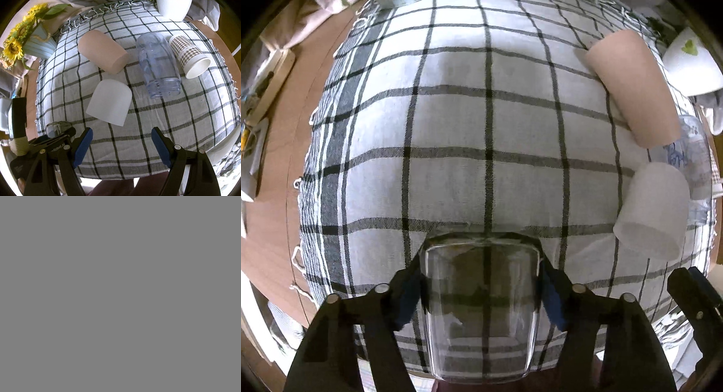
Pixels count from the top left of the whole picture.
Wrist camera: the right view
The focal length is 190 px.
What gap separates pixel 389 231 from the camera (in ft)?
0.406

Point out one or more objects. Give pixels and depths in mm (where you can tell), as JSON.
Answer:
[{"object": "checked cloth", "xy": [452, 121], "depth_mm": 125}, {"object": "pink cup", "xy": [632, 88]}, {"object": "white cup", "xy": [652, 211]}, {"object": "wooden tabletop", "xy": [277, 211]}, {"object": "clear glass cup", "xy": [480, 310]}]

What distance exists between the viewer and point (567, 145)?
0.129 m

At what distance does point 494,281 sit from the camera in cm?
8.9

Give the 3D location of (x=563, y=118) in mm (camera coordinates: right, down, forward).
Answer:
(68, -70, 129)

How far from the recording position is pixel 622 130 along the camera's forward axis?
0.131m

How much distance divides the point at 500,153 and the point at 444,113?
0.052 m

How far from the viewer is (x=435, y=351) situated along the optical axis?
0.083 meters

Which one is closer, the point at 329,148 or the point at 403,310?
the point at 403,310

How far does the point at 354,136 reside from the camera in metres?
0.122

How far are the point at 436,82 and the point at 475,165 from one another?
79 millimetres

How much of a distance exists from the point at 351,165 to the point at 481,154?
10.5 cm

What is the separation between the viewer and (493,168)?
127mm

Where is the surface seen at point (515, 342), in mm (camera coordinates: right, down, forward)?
(21, 81, 86)

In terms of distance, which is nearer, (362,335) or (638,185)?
(638,185)

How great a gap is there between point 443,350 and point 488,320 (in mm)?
35

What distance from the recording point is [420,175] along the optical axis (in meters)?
0.125

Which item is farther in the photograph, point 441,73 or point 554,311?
point 441,73
